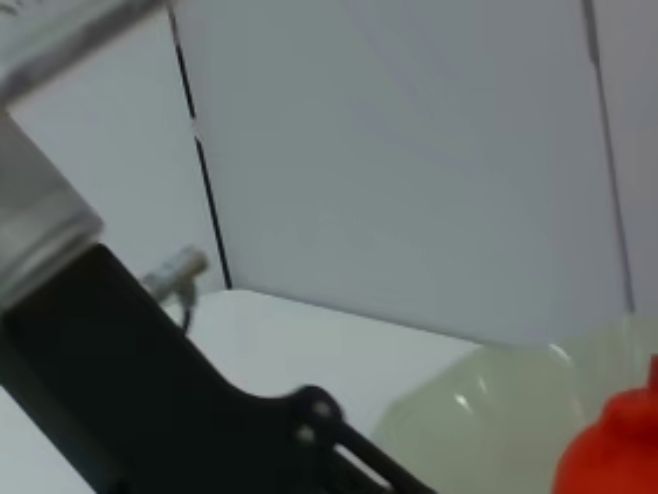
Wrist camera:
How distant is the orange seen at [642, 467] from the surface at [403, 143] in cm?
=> Somewhere around 35.4 cm.
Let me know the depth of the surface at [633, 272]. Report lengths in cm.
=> I'd say 71.8 cm.
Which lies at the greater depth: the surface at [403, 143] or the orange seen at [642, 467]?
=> The surface at [403, 143] is more distant.
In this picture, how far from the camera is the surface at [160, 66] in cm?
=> Somewhere near 101.4 cm.
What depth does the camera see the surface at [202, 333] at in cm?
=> I'd say 95.9 cm.
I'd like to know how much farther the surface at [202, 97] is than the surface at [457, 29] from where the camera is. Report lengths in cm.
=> Around 25.2 cm, I think.
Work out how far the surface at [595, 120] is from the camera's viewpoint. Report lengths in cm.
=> 70.5 cm, roughly.
